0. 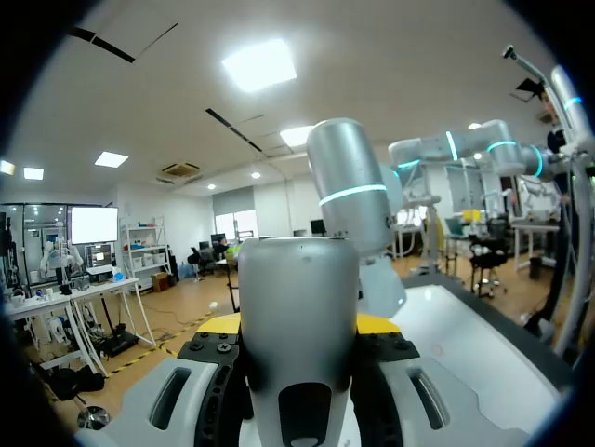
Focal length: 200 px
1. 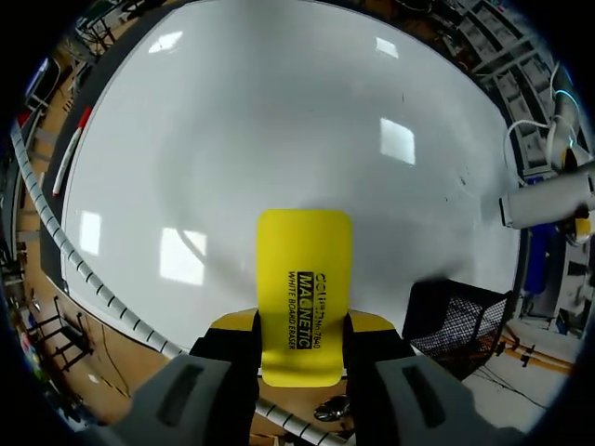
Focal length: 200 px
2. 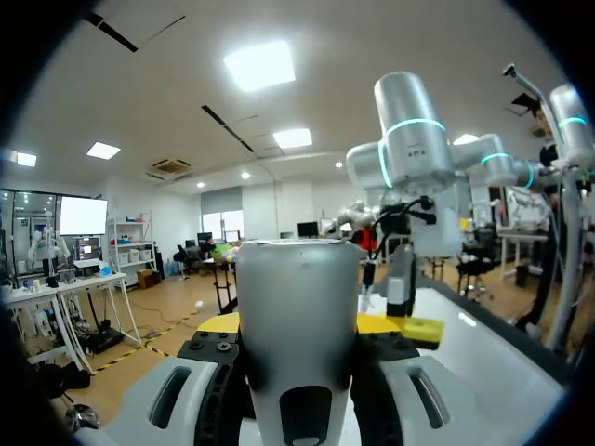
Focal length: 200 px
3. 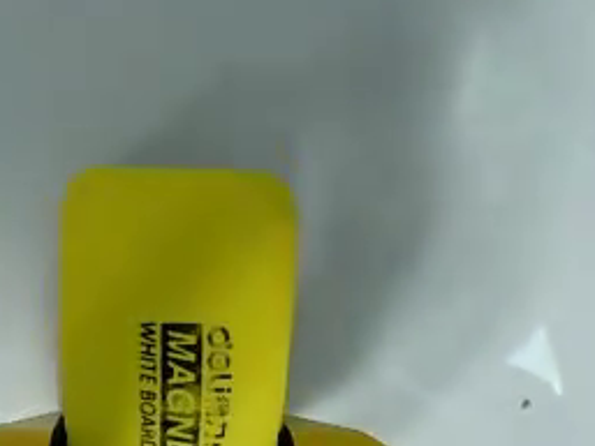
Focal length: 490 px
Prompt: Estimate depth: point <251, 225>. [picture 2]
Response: 17.2 ft

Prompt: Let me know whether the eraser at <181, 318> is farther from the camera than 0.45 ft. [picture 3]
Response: No

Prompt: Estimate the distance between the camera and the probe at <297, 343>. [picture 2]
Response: 0.2 ft

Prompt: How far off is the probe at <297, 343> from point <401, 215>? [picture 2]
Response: 0.6 ft

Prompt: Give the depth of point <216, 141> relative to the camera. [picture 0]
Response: 9.2 ft

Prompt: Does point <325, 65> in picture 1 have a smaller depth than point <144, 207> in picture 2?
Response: Yes

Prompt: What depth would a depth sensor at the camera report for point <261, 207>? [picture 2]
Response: 17.1 ft

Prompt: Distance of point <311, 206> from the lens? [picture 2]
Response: 16.6 ft

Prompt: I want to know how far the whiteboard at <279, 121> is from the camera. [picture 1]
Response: 0.5 ft

